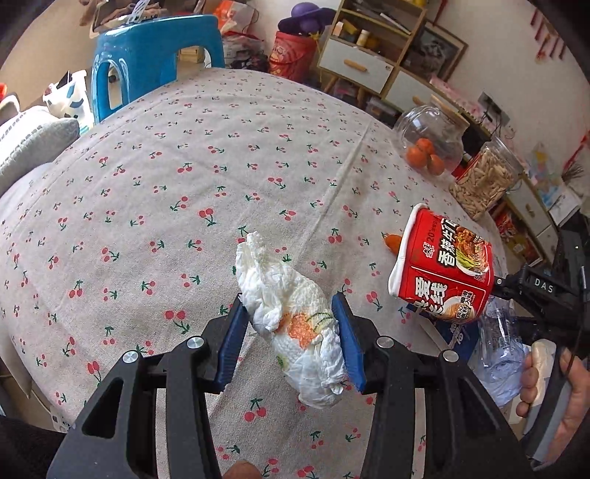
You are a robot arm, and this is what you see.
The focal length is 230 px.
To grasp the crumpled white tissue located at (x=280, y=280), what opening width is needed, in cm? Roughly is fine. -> 3 centimeters.
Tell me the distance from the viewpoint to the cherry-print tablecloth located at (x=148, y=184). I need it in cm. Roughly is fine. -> 18 centimeters.
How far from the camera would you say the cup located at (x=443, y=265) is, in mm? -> 142 millimeters.
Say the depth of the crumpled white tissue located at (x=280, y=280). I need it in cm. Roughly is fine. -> 10 centimeters.
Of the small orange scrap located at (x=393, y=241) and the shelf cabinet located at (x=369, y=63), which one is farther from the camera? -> The shelf cabinet.
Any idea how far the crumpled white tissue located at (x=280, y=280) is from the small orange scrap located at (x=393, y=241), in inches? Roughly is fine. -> 6 inches.
